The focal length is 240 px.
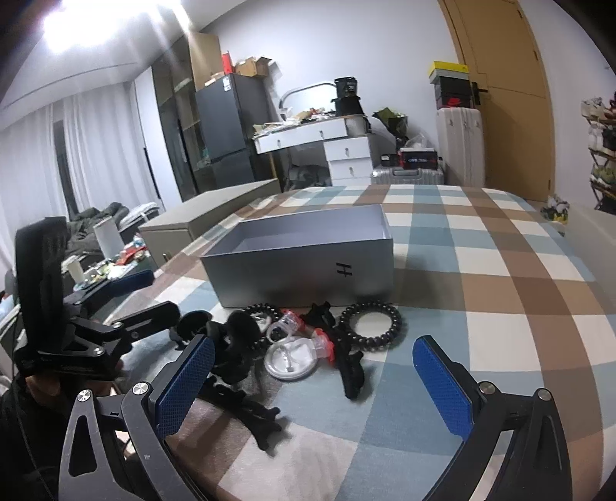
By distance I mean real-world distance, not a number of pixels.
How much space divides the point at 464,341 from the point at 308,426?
13.1 centimetres

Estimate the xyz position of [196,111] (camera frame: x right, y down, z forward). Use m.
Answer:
(-1.269, -1.661, 1.904)

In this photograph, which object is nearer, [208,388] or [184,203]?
[208,388]

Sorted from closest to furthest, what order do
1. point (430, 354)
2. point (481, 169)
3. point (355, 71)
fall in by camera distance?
point (430, 354), point (481, 169), point (355, 71)

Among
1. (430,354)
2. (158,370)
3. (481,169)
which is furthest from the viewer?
(481,169)

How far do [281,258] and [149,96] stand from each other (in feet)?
11.140

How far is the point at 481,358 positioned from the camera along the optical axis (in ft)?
0.438

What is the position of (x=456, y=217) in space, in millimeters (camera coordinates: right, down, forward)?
(244, -85, 352)

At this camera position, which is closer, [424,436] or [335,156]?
[424,436]

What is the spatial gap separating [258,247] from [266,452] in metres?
0.244

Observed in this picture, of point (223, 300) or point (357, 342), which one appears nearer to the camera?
point (357, 342)

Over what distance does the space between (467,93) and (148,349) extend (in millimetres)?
1994

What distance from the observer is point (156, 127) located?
6.844ft

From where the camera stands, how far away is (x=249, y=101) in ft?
5.805

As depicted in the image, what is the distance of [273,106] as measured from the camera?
2015 millimetres

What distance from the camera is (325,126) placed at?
5.037 ft

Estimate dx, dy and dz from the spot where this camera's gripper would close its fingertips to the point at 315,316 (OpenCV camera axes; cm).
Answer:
(-0.1, 0.4, 6.4)

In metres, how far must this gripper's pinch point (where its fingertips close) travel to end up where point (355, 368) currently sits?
0.043

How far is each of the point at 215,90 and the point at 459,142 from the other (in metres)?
2.072

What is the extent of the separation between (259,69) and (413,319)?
2581mm

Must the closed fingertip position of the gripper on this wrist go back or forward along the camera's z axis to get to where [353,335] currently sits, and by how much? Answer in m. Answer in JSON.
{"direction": "forward", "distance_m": 0.048}

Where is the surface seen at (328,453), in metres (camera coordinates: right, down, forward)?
(0.008, 0.107, 0.105)

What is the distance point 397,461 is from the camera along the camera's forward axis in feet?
0.303

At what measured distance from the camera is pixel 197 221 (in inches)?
19.87

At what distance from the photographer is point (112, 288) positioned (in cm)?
17.2

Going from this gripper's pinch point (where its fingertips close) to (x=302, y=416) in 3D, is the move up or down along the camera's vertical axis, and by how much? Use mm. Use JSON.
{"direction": "down", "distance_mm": 59}

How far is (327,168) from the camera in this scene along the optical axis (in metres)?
2.103
